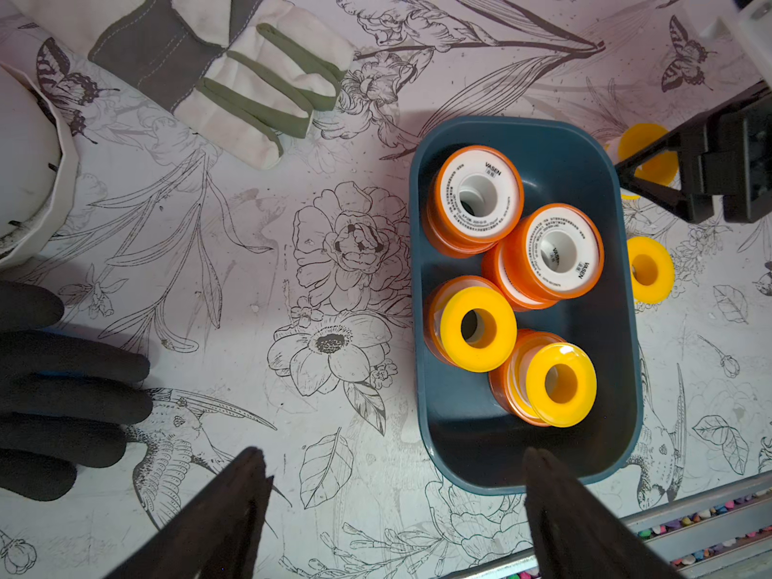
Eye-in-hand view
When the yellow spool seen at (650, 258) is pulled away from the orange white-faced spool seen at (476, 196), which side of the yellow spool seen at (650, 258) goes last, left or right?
Left.
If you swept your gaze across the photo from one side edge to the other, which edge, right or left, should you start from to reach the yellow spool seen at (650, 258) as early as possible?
Right.
